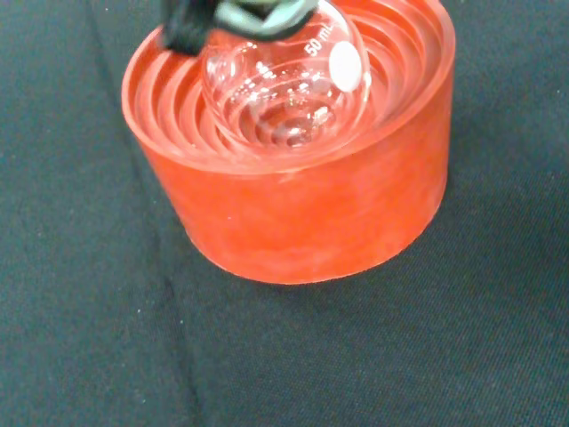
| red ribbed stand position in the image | (x=302, y=204) |
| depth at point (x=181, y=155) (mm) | 145 |
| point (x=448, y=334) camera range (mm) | 145 |
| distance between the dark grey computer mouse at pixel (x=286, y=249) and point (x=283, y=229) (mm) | Dark grey computer mouse not visible |
